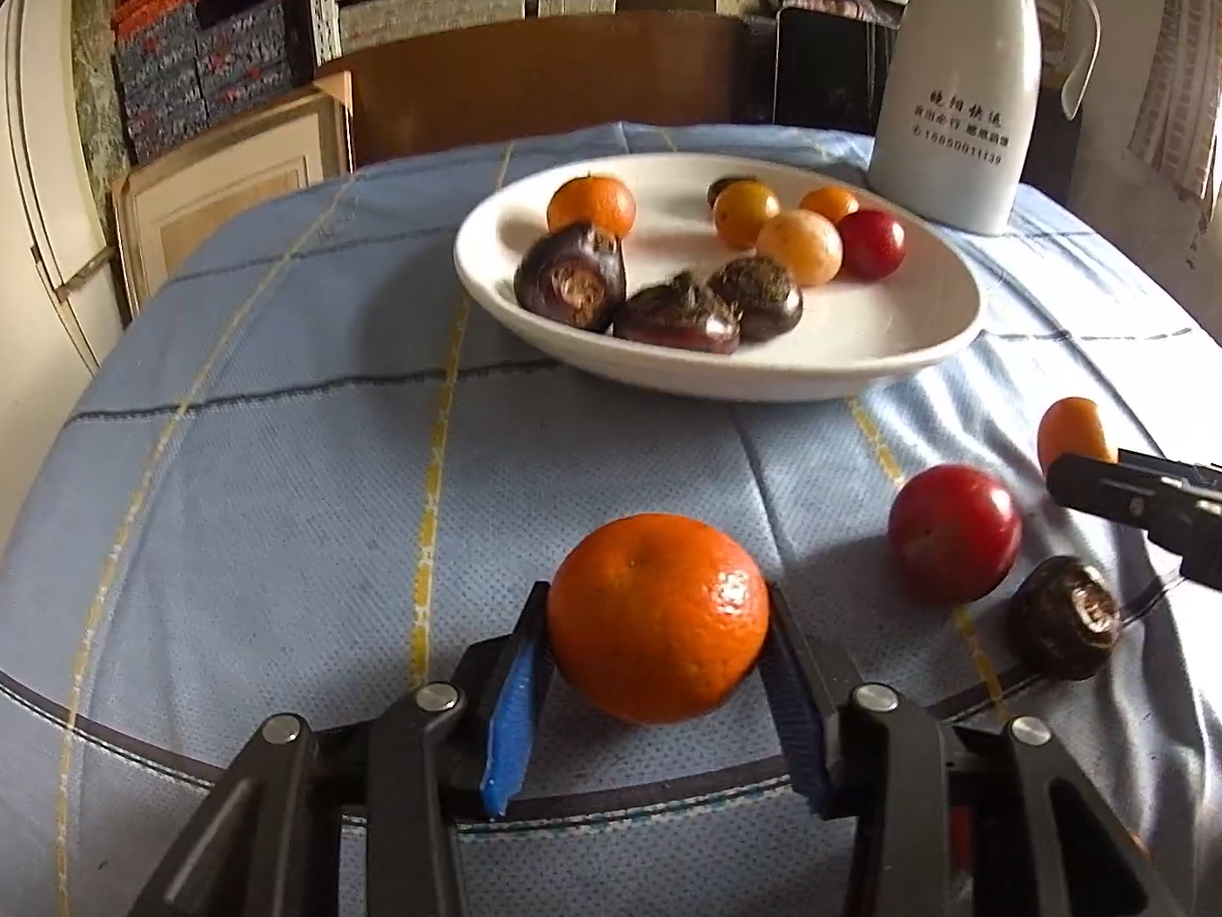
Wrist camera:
Question: how wide would u say the orange fruit at (x=654, y=608) is
Answer: 4.1 centimetres

Question: From this vantage point, how far off is the orange fruit at (x=654, y=608)?
Answer: 9.2 centimetres

Question: distance from camera to the white plate?
Answer: 22.3 centimetres

Question: Give the depth of the red fruit at (x=955, y=522) relative to the camera.
Answer: 12.9 centimetres

